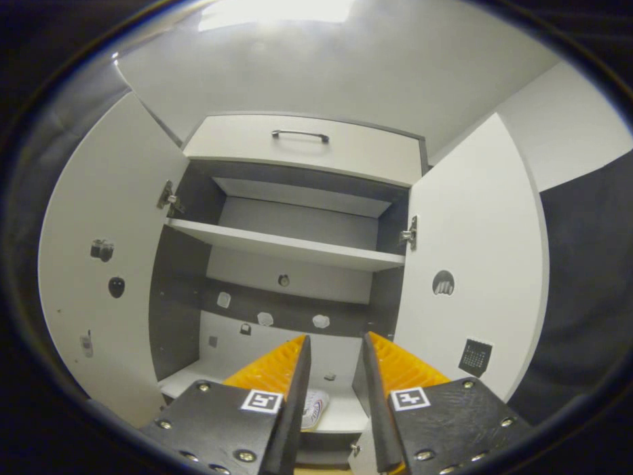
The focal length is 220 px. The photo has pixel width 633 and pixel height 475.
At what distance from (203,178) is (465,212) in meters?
0.536

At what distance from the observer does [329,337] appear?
0.562 m

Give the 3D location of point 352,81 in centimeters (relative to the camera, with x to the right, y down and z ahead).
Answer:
(24.0, -136.8, 127.3)

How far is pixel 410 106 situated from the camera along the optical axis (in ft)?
4.678

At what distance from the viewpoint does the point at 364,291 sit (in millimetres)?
599

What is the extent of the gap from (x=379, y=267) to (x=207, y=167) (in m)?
0.450

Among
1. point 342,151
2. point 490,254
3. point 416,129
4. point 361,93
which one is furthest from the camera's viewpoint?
point 416,129

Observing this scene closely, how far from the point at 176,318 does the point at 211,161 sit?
16.69 inches

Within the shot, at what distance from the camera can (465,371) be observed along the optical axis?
132mm

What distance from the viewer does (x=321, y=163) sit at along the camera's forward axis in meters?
0.372

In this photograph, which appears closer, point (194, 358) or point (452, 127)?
point (194, 358)

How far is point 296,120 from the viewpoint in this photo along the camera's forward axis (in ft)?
1.334

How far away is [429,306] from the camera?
0.238 metres

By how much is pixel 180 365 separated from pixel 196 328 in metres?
0.144

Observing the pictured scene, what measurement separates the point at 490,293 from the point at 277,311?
0.544 meters

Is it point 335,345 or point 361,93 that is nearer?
point 335,345

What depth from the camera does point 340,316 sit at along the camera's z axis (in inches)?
22.80

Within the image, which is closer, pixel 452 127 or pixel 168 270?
pixel 168 270

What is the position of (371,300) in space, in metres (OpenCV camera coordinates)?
(0.148, 0.197, 0.560)

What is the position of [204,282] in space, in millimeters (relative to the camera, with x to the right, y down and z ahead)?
(-341, 150, 590)

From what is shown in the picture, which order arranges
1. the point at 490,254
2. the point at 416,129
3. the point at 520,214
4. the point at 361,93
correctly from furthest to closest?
the point at 416,129 → the point at 361,93 → the point at 490,254 → the point at 520,214

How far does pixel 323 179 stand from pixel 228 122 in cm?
27.4

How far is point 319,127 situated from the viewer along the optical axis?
401 mm
